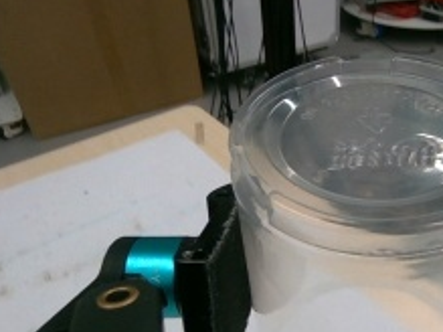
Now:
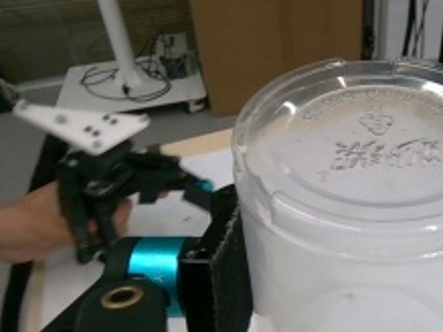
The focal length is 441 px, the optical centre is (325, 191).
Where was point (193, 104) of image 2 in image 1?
[7, 128]
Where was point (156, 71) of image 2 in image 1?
out of view
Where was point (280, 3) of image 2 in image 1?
[91, 8]
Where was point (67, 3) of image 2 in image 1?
out of view
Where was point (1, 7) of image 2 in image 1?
out of view
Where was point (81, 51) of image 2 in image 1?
out of view
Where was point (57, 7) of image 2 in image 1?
out of view
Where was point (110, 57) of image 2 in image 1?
out of view
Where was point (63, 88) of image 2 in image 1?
out of view
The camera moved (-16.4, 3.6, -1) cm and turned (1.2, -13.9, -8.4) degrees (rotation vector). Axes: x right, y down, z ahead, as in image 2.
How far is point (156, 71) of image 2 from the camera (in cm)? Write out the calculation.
Same point in image 1: out of view, so can't triangulate
Estimated depth ≈ 219.4 cm
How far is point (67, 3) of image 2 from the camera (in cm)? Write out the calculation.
Same point in image 1: out of view, so can't triangulate
Estimated depth ≈ 200.5 cm
